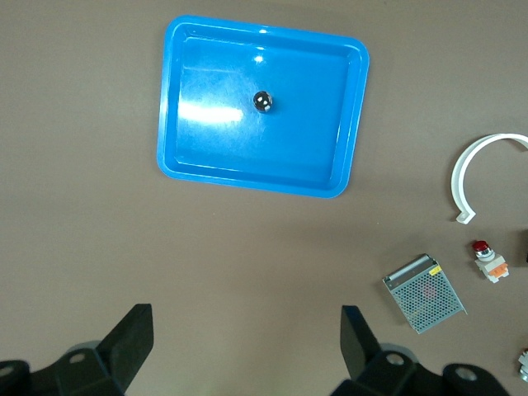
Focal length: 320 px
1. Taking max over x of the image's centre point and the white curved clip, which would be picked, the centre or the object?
The object
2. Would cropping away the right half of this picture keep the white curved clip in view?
No
